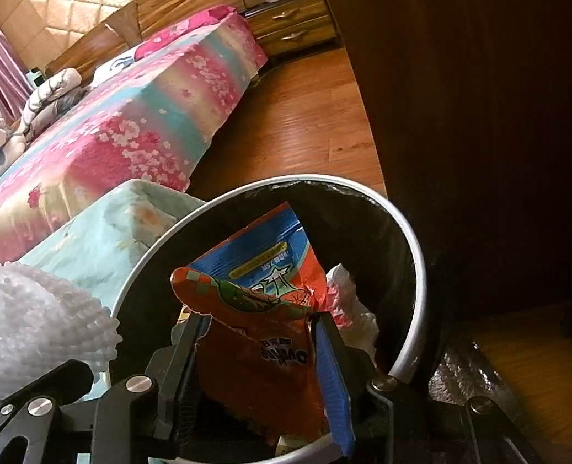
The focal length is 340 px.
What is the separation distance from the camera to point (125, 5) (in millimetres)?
1765

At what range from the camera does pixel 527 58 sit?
229 mm

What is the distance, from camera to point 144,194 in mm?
404

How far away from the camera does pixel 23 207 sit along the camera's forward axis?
0.664 metres

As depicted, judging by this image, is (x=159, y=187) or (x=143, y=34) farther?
(x=143, y=34)

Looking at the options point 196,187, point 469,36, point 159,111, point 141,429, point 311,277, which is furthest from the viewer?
point 196,187

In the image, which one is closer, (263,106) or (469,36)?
(469,36)

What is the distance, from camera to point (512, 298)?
43.5 centimetres

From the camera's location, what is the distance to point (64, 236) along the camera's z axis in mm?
390

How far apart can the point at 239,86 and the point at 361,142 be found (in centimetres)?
71.5

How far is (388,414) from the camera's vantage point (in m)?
0.068

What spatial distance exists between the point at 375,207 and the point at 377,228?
0.043 feet

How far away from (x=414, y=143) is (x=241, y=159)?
97.6cm

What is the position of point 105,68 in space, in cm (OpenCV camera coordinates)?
(-120.4, -113.1, 189.3)

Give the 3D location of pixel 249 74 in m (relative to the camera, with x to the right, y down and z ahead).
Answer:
(-0.174, -0.789, 1.574)

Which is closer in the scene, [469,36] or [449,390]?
[469,36]

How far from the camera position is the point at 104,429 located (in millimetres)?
55

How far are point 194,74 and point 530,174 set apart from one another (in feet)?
3.865

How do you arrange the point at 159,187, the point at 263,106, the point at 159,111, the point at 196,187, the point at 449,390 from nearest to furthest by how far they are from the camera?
the point at 449,390 < the point at 159,187 < the point at 159,111 < the point at 196,187 < the point at 263,106

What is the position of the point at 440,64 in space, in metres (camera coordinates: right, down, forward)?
(0.142, -0.150, 0.258)

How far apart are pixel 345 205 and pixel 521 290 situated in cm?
40.1

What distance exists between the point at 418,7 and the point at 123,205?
0.371 metres

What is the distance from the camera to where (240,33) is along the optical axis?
1644mm
